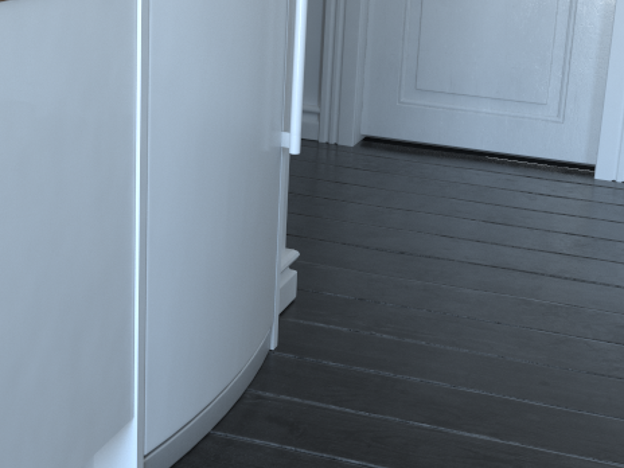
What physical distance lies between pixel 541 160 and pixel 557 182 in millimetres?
328

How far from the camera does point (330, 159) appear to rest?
3.78 meters

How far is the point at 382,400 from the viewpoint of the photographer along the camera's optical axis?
2205mm

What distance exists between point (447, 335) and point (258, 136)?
2.28 feet

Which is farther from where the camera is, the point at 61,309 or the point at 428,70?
the point at 428,70

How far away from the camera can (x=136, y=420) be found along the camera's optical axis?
1.80 metres

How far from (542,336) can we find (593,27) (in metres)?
1.48

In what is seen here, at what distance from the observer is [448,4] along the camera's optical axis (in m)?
3.78

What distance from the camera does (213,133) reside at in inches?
73.1

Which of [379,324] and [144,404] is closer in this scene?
[144,404]

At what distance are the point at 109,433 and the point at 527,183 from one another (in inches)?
85.5

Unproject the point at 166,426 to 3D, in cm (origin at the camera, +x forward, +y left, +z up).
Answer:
(189, 23, -30)

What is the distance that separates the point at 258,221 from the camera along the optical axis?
213 cm

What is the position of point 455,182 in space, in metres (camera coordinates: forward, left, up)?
(3.61, -0.44, 0.16)

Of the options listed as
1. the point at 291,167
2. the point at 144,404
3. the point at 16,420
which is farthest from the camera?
the point at 291,167

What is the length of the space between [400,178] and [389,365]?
4.41 feet

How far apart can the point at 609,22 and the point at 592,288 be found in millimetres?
1174

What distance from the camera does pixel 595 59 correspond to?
3687 millimetres

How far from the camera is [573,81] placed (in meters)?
3.73

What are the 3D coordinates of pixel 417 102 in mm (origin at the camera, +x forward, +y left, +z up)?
(3915, -351, 437)

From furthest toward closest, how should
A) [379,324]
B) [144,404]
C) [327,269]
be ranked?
1. [327,269]
2. [379,324]
3. [144,404]

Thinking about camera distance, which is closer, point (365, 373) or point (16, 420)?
point (16, 420)

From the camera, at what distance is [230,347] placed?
2074 mm
